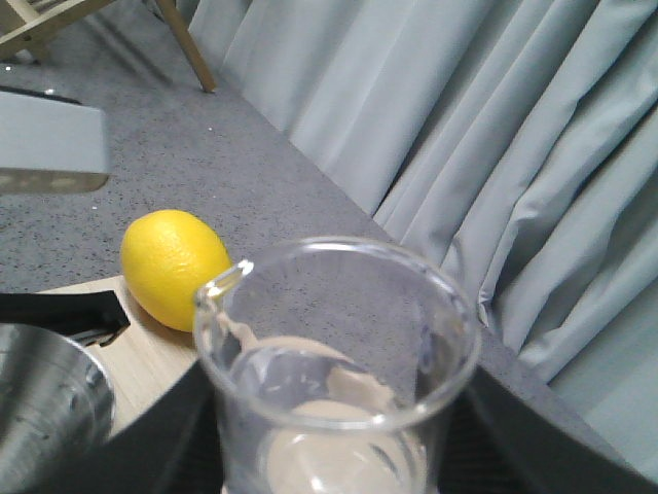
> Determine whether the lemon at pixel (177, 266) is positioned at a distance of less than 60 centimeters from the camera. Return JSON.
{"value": true}
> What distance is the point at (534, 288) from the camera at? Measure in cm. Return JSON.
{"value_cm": 54}
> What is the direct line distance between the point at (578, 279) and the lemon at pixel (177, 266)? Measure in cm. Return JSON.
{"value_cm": 41}
